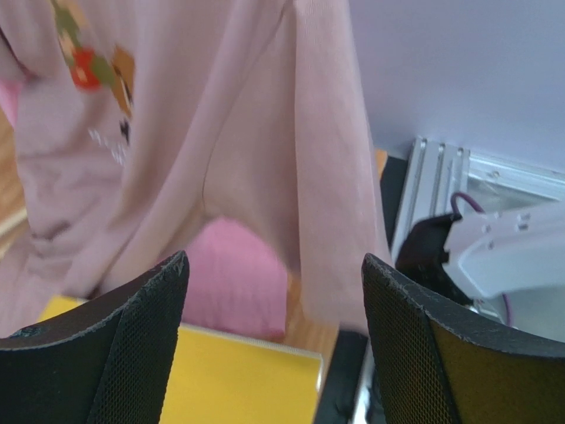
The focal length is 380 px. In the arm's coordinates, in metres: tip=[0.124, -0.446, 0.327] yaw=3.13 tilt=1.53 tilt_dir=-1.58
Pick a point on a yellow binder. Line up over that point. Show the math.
Yellow binder: at (243, 380)
Where the gripper would land: (271, 387)
Gap right in the picture ≈ -0.023 m
Gap up in the picture ≈ 0.006 m
Picture right, in the arm's axes = (cos(yaw), sin(yaw)) = (cos(3.13), sin(3.13)) = (-1.000, 0.012)
Picture up, in the arm's axes = (-sin(yaw), cos(yaw)) = (-0.012, -1.000)
Move = gap right * picture right + gap up * picture up = -0.023 * (-1.000, 0.012) + 0.006 * (-0.012, -1.000) = (0.023, -0.006) m
New position = tip + move = (0.124, -0.446) + (0.023, -0.006) = (0.147, -0.452) m
Distance to move = sqrt(0.023^2 + (-0.006)^2) = 0.024 m
Lined up before moving (within 0.02 m)? 0.024 >= 0.02, so no
